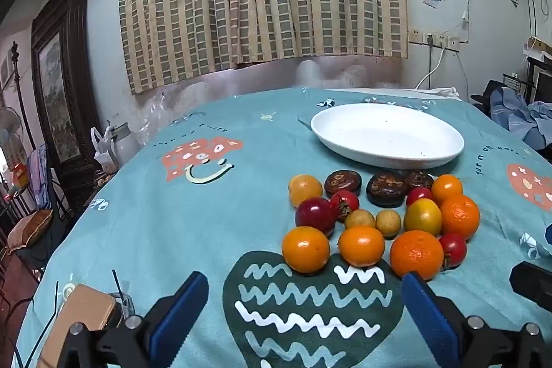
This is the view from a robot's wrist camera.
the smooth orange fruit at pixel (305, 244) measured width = 0.037 m
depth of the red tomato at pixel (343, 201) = 0.224 m
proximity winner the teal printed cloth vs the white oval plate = the teal printed cloth
